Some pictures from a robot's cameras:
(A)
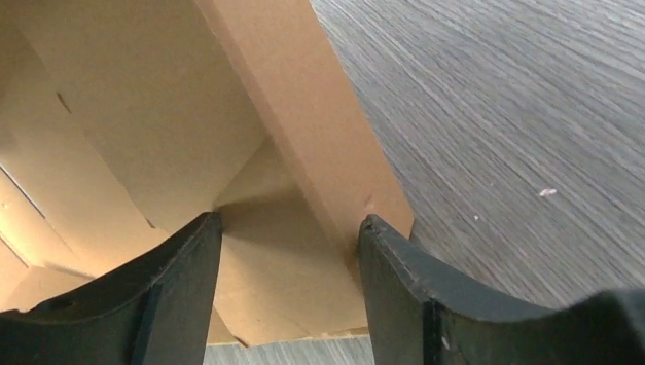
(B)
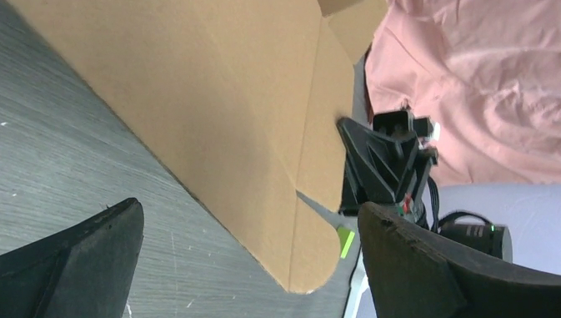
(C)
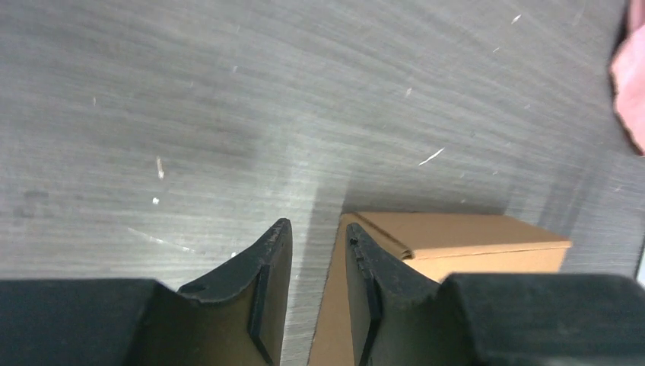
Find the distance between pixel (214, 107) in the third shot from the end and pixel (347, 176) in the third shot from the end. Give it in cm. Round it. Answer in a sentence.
Between pixel (214, 107) in the third shot from the end and pixel (347, 176) in the third shot from the end, the distance is 5 cm.
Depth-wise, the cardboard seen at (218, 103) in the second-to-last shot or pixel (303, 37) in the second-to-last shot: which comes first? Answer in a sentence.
Of the cardboard seen at (218, 103) in the second-to-last shot and pixel (303, 37) in the second-to-last shot, the shallower in depth is the cardboard seen at (218, 103) in the second-to-last shot.
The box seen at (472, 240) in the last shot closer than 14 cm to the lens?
No
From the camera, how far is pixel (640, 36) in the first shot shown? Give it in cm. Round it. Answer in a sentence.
The depth of pixel (640, 36) in the first shot shown is 17 cm.
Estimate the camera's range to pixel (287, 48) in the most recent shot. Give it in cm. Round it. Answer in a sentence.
Pixel (287, 48) in the most recent shot sits 18 cm from the camera.
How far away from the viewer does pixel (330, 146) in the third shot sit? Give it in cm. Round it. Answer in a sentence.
The estimated depth of pixel (330, 146) in the third shot from the camera is 21 cm.
